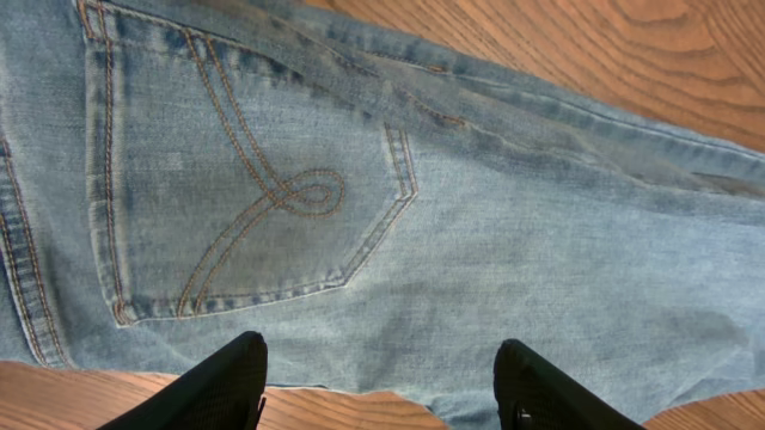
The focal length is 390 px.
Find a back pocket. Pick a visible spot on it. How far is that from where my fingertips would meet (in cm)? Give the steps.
Where the fingertips would meet: pixel (379, 353), depth: about 9.5 cm
Back pocket: pixel (254, 186), depth: about 21.1 cm
Ahead = object depth - fingertip depth = 21.1 - 9.5 = 11.6 cm
Right of the fingertips: about -7.0 cm
Down from the fingertips: about -5.0 cm
Straight-line distance = sqrt(ahead^2 + right^2 + down^2) = sqrt(11.6^2 + (-7.0)^2 + (-5.0)^2) = 14.4 cm
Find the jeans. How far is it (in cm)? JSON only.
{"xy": [291, 177], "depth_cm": 21.5}
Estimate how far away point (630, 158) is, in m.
0.249
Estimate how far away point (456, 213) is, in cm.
24.4
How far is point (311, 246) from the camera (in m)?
0.227
